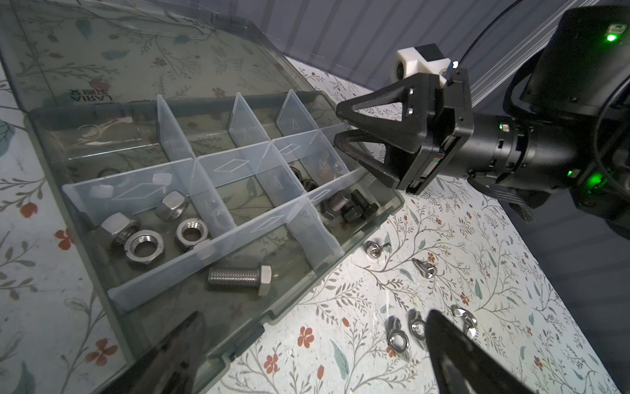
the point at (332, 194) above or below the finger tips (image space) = above
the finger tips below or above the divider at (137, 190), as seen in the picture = below
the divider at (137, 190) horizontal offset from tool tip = 128 millimetres to the left
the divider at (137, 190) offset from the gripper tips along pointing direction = 82 millimetres
